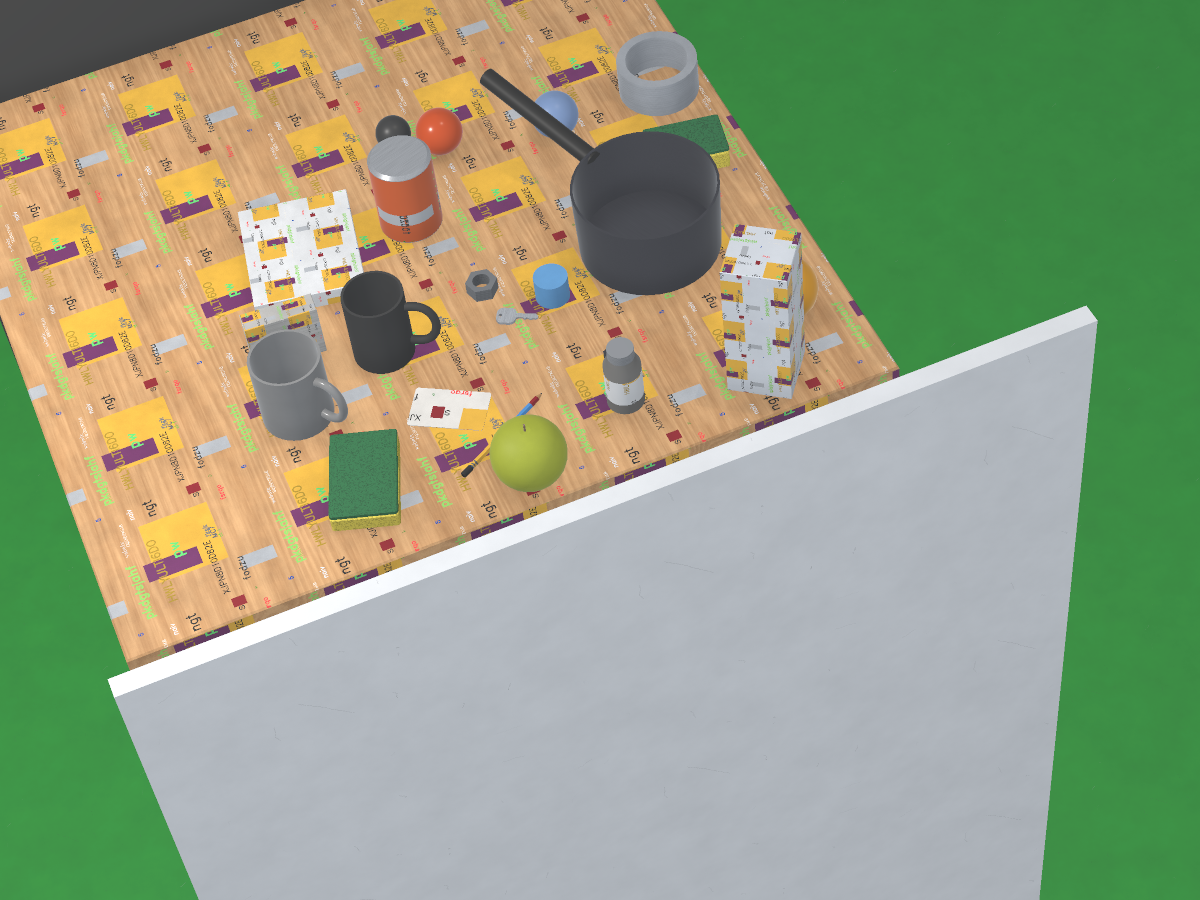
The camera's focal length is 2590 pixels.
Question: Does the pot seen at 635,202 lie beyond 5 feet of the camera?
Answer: yes

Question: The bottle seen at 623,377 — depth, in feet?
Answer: The depth is 9.2 feet.

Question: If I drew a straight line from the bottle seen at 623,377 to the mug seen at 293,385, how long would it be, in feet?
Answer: ~1.2 feet

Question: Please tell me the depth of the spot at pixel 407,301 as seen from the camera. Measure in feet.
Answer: 9.7 feet, roughly.

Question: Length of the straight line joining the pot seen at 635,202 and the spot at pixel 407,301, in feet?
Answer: Around 1.0 feet, point to point.

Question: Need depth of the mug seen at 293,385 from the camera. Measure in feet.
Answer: About 9.1 feet.

